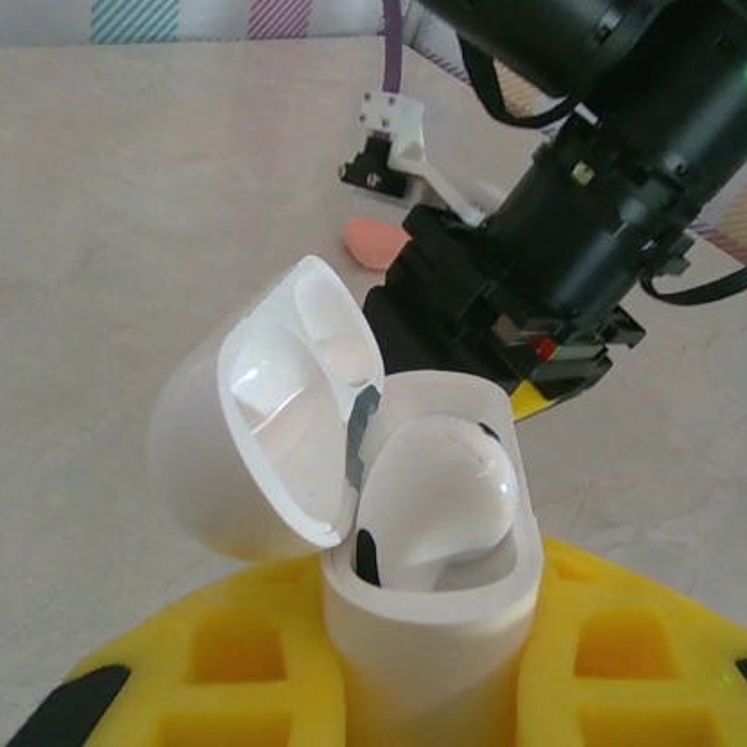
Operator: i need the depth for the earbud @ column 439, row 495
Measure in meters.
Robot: Estimated at 0.069 m.
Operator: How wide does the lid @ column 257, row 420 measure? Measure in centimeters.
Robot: Around 2.3 cm, I'd say.
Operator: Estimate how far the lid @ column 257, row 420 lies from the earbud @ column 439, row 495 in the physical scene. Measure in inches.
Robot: Best guess: 0.8 in.
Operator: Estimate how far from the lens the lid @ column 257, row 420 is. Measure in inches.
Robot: Its depth is about 2.8 in.
